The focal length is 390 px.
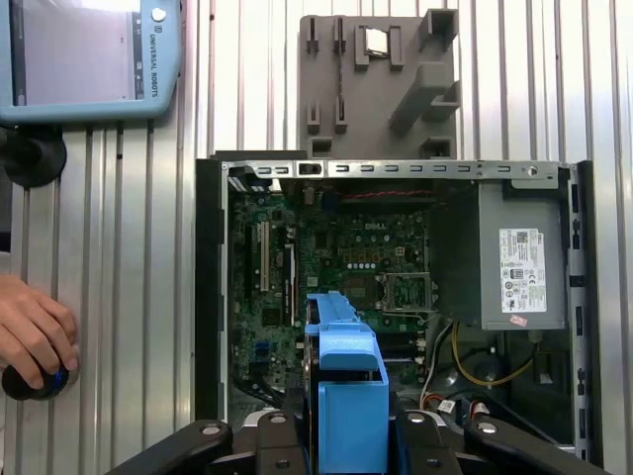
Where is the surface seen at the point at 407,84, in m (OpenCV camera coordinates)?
(0.126, -0.210, 0.523)

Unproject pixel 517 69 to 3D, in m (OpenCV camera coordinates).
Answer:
(0.283, -0.239, 0.540)

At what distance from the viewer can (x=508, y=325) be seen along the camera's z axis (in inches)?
14.13

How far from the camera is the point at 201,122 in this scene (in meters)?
0.52

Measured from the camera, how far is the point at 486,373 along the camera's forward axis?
503 millimetres

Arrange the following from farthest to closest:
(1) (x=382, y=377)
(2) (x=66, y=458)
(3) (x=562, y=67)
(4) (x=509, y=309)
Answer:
(3) (x=562, y=67) > (2) (x=66, y=458) > (4) (x=509, y=309) > (1) (x=382, y=377)

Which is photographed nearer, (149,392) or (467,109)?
(149,392)

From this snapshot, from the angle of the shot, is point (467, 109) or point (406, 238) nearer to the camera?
point (406, 238)

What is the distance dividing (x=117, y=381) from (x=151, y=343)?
6.5cm

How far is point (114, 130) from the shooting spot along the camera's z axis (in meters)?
0.52

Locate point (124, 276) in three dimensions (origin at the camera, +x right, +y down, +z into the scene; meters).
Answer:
(-0.248, 0.045, 0.509)

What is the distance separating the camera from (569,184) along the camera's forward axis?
35.7 cm

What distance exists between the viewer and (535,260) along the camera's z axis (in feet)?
1.19

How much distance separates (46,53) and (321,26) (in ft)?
1.17

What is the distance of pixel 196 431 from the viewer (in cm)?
10.3

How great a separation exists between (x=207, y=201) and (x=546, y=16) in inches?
21.47

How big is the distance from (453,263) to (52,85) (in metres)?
0.54

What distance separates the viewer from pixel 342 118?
50.0 cm

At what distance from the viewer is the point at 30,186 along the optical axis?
510 millimetres

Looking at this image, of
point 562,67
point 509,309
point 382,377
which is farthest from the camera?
point 562,67

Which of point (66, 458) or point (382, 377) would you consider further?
point (66, 458)

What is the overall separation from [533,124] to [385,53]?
0.743 ft

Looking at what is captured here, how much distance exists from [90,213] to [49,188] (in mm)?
63
